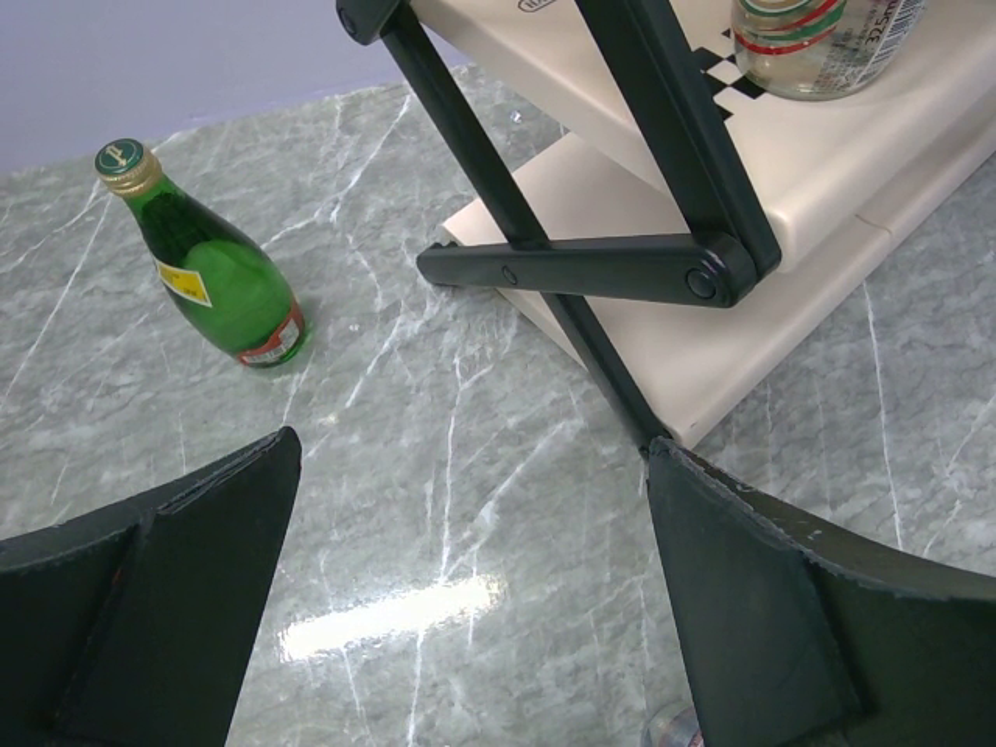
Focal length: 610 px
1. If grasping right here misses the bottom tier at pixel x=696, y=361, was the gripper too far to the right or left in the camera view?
left
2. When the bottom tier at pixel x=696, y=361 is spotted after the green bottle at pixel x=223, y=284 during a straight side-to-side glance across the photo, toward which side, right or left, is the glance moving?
right
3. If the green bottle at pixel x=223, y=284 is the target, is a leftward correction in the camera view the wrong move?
no
